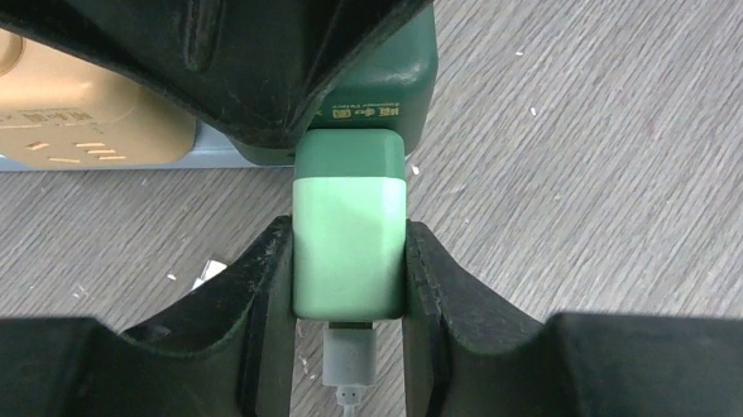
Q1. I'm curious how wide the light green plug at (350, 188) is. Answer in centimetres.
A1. Best guess: 2.6 centimetres.

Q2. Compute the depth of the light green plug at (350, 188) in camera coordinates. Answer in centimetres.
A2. I'd estimate 12.7 centimetres.

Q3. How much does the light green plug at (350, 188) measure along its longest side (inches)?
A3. close to 1.7 inches

